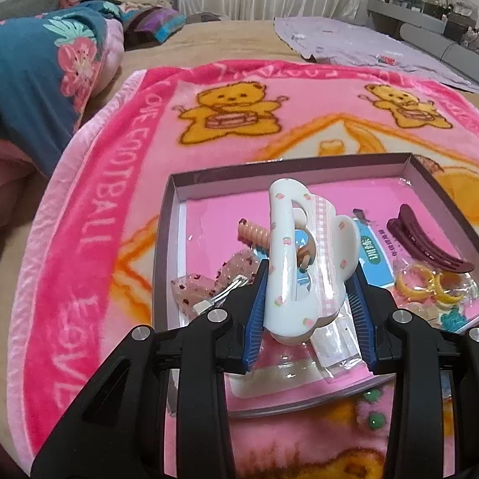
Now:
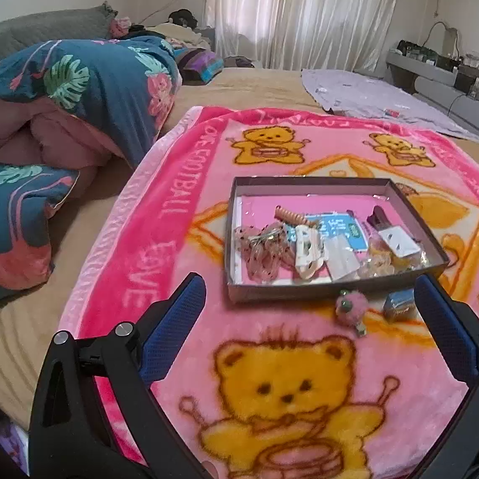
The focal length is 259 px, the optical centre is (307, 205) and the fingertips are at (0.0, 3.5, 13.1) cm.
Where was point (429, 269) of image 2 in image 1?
out of view
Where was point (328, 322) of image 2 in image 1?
[345, 431]
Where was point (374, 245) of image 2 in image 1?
[404, 274]
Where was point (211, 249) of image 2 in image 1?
[144, 311]
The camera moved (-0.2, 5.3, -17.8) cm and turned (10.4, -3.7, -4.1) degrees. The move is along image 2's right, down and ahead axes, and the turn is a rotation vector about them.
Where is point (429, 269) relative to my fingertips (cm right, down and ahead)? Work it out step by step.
In image 1: out of view, so can't triangulate
Depth ≈ 32.0 cm
Right of the camera ≈ 16.7 cm
Down from the camera ≈ 8.7 cm
From the fingertips = (right, down, depth) - fingertips = (16.7, 8.7, 32.0) - (0.0, 3.5, 13.1) = (16.7, 5.2, 18.9) cm
Is that point where the fingertips would close? no
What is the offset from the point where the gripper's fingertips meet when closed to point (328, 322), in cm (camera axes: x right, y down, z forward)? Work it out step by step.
In image 1: (345, 431)
Lens distortion: too large to triangulate
Depth ≈ 27.9 cm
Right of the camera ≈ 2.4 cm
Down from the camera ≈ 13.6 cm
From the fingertips = (right, down, depth) - fingertips = (2.4, 13.6, 27.9) - (0.0, 3.5, 13.1) = (2.4, 10.1, 14.8) cm
Is that point where the fingertips would close? no
